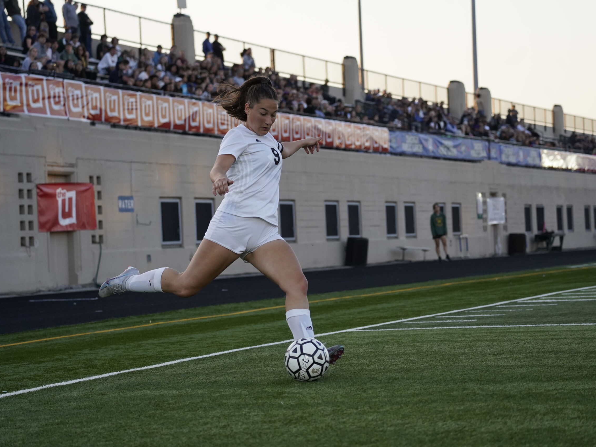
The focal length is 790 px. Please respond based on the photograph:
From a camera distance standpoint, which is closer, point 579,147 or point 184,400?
point 184,400

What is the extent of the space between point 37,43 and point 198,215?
310 inches

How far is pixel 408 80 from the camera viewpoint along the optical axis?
4596cm

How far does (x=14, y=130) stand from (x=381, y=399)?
1802 centimetres

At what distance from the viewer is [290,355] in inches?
223

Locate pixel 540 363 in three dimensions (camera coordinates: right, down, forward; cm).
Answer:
(181, 104, 593)

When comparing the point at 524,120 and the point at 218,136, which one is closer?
the point at 218,136

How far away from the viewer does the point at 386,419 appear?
4273mm

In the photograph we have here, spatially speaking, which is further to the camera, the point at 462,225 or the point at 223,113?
the point at 462,225

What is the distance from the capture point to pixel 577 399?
14.8 ft

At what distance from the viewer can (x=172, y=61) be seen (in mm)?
26223

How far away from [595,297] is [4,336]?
8.95 metres

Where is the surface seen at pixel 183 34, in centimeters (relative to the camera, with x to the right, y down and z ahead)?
(-430, -707, 2977)

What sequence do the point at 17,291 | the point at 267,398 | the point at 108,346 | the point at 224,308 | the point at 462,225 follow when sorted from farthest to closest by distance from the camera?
1. the point at 462,225
2. the point at 17,291
3. the point at 224,308
4. the point at 108,346
5. the point at 267,398

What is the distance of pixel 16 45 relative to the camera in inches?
893

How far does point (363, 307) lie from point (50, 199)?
1131 centimetres

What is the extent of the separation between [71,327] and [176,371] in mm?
6221

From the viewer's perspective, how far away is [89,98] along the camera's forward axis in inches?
853

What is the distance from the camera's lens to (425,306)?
13.0 m

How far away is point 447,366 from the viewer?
236 inches

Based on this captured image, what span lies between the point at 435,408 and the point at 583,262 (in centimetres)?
2598

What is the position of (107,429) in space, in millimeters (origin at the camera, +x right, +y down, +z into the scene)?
(-1069, 1154, 4462)

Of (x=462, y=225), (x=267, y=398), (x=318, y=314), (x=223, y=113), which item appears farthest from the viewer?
(x=462, y=225)
